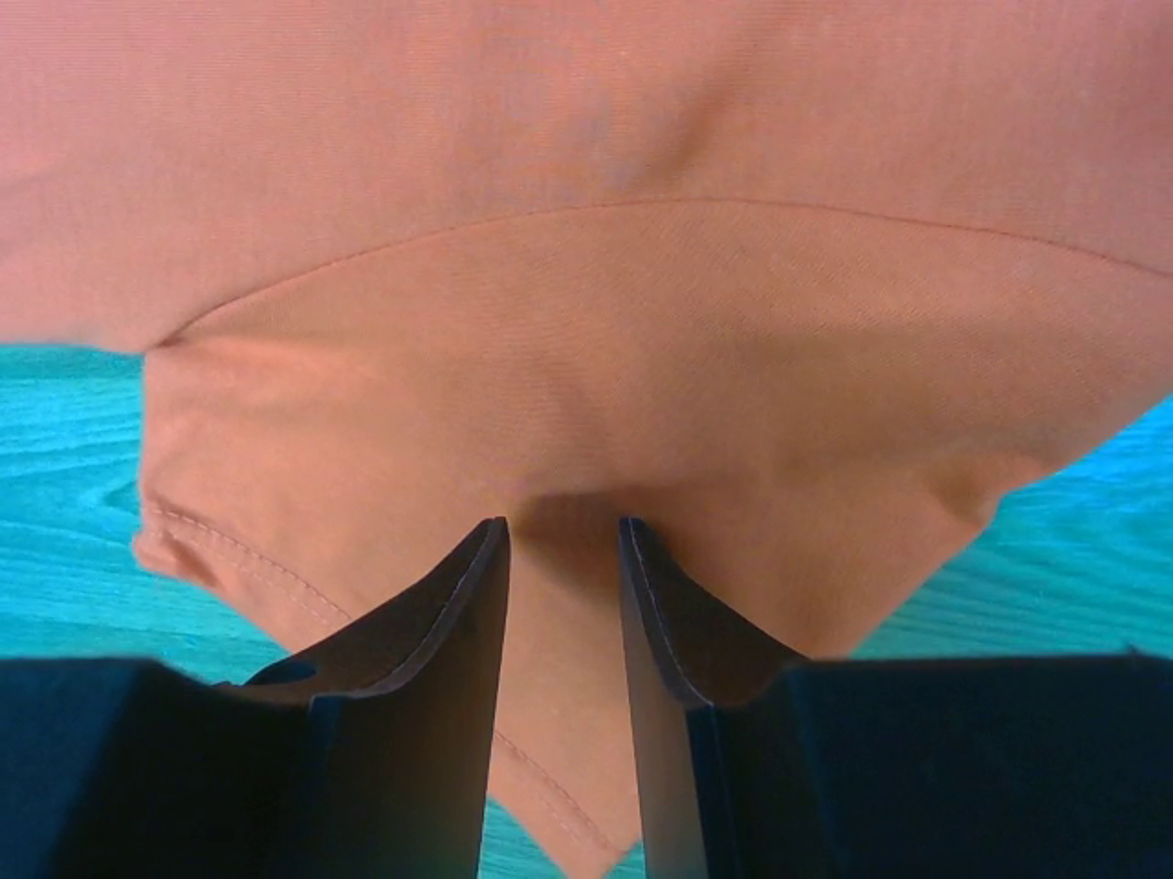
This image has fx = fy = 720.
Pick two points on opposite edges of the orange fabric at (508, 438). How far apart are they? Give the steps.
Real size ~ 20.6 cm
Opposite edges: (143, 438), (1106, 438)
Size in pixels = 1106 - 143 = 963 px
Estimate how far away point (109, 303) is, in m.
0.165
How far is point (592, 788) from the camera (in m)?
0.187
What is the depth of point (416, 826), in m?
0.074
